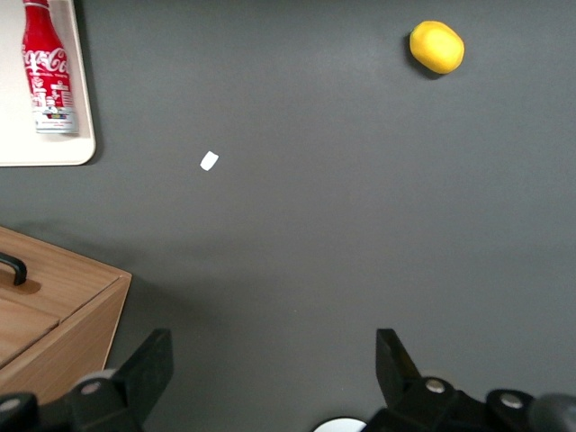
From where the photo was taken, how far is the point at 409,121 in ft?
1.745

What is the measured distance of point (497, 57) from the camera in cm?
51.1

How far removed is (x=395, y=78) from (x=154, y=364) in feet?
1.689

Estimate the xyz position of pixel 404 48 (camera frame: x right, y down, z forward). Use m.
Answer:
(0.166, -0.248, 0.508)

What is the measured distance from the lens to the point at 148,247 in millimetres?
579

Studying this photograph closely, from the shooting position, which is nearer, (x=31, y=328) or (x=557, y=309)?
(x=31, y=328)

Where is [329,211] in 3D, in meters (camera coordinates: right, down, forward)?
(0.061, -0.007, 0.565)

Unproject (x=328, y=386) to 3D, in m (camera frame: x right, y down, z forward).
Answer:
(0.068, 0.317, 0.642)

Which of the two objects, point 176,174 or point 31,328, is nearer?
point 31,328

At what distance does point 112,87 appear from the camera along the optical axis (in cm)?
52.2

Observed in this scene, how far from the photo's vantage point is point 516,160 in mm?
547

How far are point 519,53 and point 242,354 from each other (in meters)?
0.662

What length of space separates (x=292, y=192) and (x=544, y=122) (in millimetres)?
407

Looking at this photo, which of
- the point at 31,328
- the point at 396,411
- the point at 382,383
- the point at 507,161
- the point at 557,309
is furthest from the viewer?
the point at 557,309

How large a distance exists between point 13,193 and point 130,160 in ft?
0.665

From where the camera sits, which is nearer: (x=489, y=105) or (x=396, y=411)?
(x=396, y=411)

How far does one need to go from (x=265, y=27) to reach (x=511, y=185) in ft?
1.502

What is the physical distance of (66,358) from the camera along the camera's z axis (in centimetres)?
43.2

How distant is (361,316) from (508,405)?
0.543m

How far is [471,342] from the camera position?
2.044 ft

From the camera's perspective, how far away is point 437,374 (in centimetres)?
63.8

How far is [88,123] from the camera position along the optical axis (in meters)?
0.530

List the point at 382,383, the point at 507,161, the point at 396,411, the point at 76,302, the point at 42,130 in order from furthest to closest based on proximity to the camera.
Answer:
the point at 507,161 > the point at 42,130 > the point at 76,302 > the point at 382,383 > the point at 396,411
